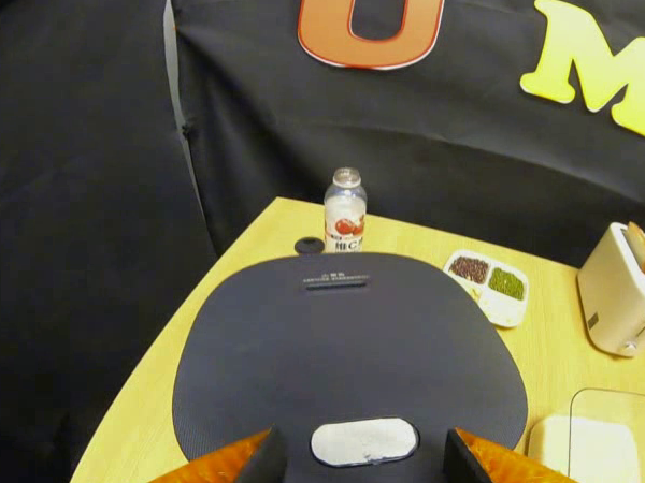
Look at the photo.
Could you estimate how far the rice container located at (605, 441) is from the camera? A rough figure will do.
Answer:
9 inches or so.
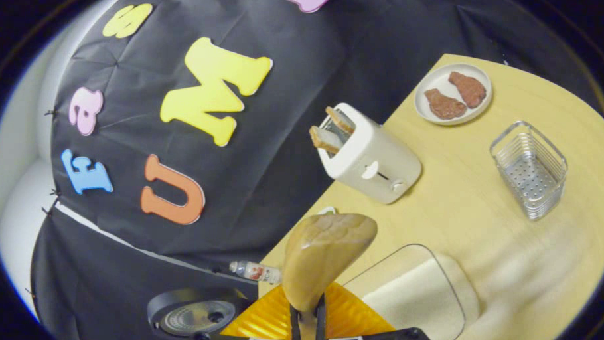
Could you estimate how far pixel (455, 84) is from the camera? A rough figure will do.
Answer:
14 inches or so.
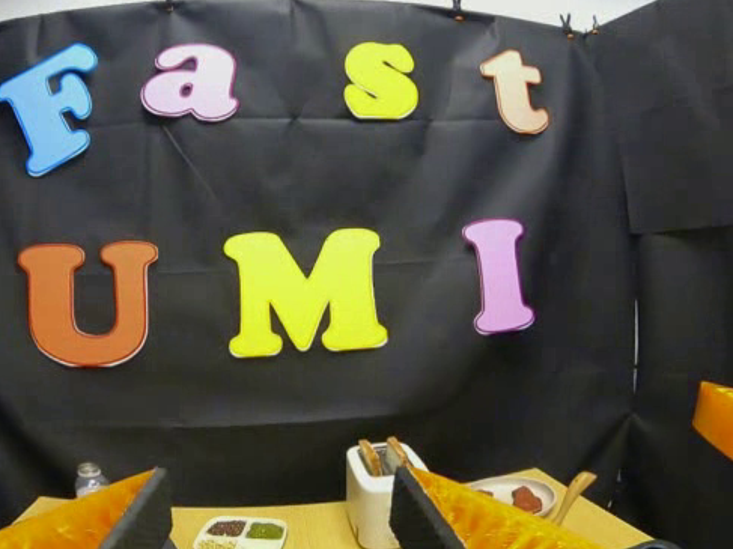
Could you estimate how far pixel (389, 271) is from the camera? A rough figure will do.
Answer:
44 inches or so.
